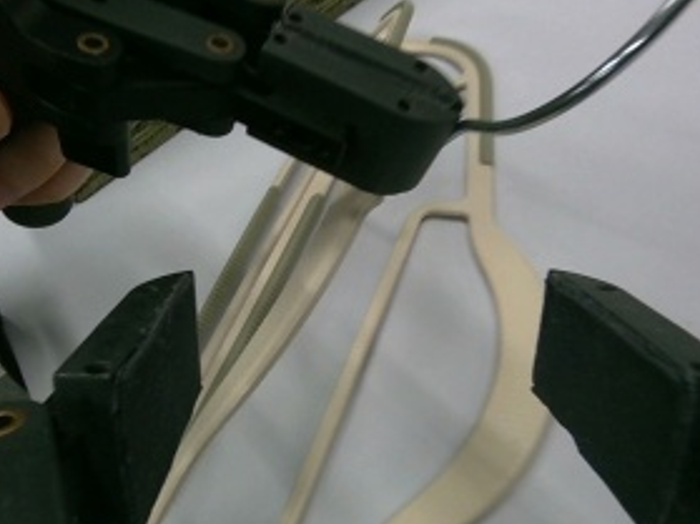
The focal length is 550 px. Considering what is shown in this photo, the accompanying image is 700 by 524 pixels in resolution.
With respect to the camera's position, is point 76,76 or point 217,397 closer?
point 76,76

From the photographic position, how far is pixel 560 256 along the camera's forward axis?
206 millimetres

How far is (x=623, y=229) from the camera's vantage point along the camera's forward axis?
20.6cm

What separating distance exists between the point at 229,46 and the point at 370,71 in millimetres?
28

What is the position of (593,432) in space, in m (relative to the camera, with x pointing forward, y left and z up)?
(0.089, -0.039, -0.027)

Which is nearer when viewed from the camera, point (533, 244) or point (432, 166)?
point (533, 244)

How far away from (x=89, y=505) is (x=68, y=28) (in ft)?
0.27

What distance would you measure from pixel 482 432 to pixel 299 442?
0.06 metres

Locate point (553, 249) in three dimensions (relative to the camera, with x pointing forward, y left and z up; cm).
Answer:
(20.9, -7.6, 0.5)

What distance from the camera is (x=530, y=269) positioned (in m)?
0.20

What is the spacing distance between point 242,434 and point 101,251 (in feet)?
0.50

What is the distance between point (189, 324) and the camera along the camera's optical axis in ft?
0.33

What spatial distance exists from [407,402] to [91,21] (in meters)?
0.14

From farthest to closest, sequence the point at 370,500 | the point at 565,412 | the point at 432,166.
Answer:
the point at 432,166 > the point at 370,500 > the point at 565,412

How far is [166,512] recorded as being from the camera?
182 mm

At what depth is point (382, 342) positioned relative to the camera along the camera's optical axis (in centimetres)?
20.3

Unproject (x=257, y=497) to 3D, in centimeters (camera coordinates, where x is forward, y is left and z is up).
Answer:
(17.7, 3.1, -7.8)

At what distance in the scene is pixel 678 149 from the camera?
22.3 centimetres

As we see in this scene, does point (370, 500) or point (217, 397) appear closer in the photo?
point (370, 500)

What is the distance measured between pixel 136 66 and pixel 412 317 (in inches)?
5.28

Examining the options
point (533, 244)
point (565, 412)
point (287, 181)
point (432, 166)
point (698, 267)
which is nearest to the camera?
point (565, 412)

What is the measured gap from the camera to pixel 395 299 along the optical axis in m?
0.21

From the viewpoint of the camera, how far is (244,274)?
0.808 ft
